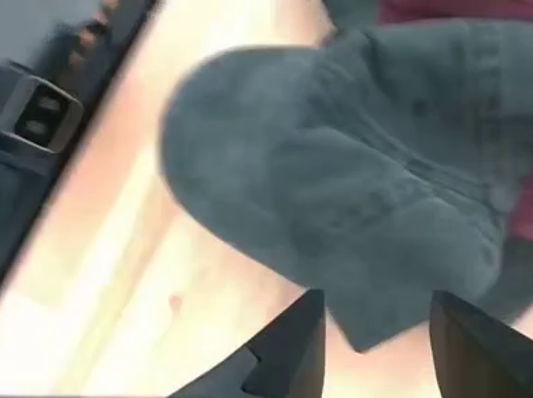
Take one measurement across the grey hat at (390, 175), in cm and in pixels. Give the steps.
Actual size ~ 14.2 cm
Endpoints: (367, 30), (414, 325)
Size in pixels = sqrt((414 - 367)**2 + (325 - 30)**2) = 299 px
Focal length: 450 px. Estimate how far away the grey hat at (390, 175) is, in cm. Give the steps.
Depth = focal length * actual size / size in pixels = 450 * 14.2 / 299 = 21.4 cm
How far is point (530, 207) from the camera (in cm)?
23.7
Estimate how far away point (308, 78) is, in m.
0.215
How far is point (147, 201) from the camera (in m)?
0.326
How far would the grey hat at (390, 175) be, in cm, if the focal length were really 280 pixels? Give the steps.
Depth = focal length * actual size / size in pixels = 280 * 14.2 / 299 = 13.3 cm
